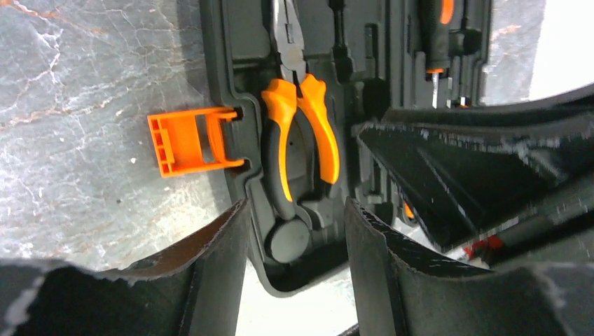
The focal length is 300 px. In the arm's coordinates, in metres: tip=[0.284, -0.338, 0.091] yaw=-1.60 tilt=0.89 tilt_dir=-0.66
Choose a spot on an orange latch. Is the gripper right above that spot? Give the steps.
Orange latch: pixel (174, 126)
Spot straight below the gripper: (253, 187)
Gap right in the image ≈ -0.037 m
Gap up in the image ≈ 0.037 m
Image right, in the arm's axes = (cos(yaw), sin(yaw)) = (cos(-1.60), sin(-1.60)) = (-0.029, -1.000)
Image up, in the arm's axes = (-sin(yaw), cos(yaw)) = (1.000, -0.029)
Move = gap right × image right + gap up × image up = -0.037 × (-0.029, -1.000) + 0.037 × (1.000, -0.029) = (0.038, 0.036) m
New position = tip + move = (0.284, -0.338) + (0.038, 0.036) = (0.322, -0.302) m
Length of the move = √(0.038² + 0.036²) = 0.052 m
Lined up (within 0.02 m)? 0.052 ≥ 0.02, so no
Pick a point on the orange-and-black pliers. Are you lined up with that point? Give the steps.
Orange-and-black pliers: pixel (295, 91)
Spot straight below the gripper: (253, 187)
Gap right in the image ≈ 0.031 m
Gap up in the image ≈ 0.058 m
Image right, in the arm's axes = (cos(yaw), sin(yaw)) = (cos(-1.60), sin(-1.60)) = (-0.029, -1.000)
Image up, in the arm's axes = (-sin(yaw), cos(yaw)) = (1.000, -0.029)
Move = gap right × image right + gap up × image up = 0.031 × (-0.029, -1.000) + 0.058 × (1.000, -0.029) = (0.057, -0.033) m
New position = tip + move = (0.284, -0.338) + (0.057, -0.033) = (0.341, -0.371) m
Length of the move = √(0.057² + (-0.033)²) = 0.066 m
Lined up (within 0.02 m)? 0.066 ≥ 0.02, so no
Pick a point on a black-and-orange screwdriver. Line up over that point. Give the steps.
Black-and-orange screwdriver: pixel (440, 17)
Spot straight below the gripper: (253, 187)
Gap right in the image ≈ 0.183 m
Gap up in the image ≈ 0.124 m
Image right, in the arm's axes = (cos(yaw), sin(yaw)) = (cos(-1.60), sin(-1.60)) = (-0.029, -1.000)
Image up, in the arm's axes = (-sin(yaw), cos(yaw)) = (1.000, -0.029)
Move = gap right × image right + gap up × image up = 0.183 × (-0.029, -1.000) + 0.124 × (1.000, -0.029) = (0.119, -0.187) m
New position = tip + move = (0.284, -0.338) + (0.119, -0.187) = (0.403, -0.525) m
Length of the move = √(0.119² + (-0.187)²) = 0.222 m
Lined up before the move (within 0.02 m)? 0.222 ≥ 0.02, so no
